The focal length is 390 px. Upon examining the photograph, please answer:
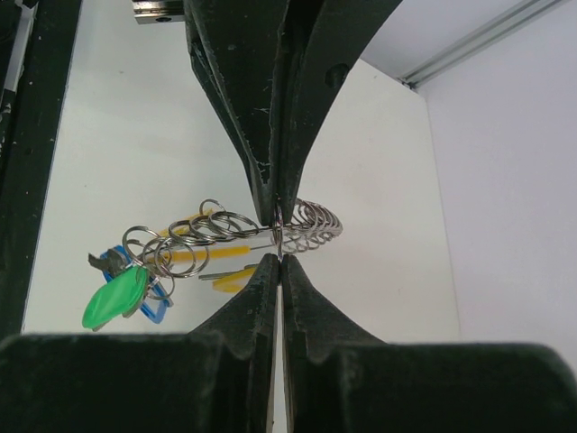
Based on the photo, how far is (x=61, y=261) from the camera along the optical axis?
0.353 m

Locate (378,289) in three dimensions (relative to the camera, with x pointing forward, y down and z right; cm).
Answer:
(61.7, 11.5, 14.2)

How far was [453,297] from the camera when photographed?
74.9 centimetres

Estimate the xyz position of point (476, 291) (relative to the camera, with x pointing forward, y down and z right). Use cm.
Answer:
(72.6, 14.1, 35.1)

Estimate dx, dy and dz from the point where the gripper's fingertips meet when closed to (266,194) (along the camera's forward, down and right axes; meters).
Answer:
(0.002, -0.026, -0.005)

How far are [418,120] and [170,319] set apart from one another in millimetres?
681

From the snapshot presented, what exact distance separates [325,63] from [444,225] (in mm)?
762

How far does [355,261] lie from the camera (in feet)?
1.977

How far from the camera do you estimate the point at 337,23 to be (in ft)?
0.317

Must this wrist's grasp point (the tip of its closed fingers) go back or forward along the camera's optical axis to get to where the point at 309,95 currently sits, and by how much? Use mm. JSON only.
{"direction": "back", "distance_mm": 29}

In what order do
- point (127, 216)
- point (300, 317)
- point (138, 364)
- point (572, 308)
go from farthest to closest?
point (572, 308) > point (127, 216) > point (300, 317) > point (138, 364)

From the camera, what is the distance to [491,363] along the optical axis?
0.106 ft

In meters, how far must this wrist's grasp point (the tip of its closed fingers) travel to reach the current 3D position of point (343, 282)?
0.441

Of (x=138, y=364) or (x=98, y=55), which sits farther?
(x=98, y=55)

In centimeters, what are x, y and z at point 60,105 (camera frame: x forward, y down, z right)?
(39.2, -11.3, -23.4)

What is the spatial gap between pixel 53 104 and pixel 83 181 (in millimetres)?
87

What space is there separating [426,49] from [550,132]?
0.315m

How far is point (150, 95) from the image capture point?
453 mm

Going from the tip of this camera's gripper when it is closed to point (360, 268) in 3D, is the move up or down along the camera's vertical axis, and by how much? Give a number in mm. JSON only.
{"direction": "down", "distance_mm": 63}

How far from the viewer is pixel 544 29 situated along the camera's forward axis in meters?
0.706

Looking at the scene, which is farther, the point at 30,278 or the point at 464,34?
the point at 464,34

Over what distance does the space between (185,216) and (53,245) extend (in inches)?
5.33

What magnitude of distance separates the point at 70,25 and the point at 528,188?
732mm

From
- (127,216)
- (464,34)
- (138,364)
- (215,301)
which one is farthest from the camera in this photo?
(464,34)

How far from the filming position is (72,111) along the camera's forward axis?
39.4cm

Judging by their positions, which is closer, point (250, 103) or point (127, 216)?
point (250, 103)

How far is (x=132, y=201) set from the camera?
1.340 feet
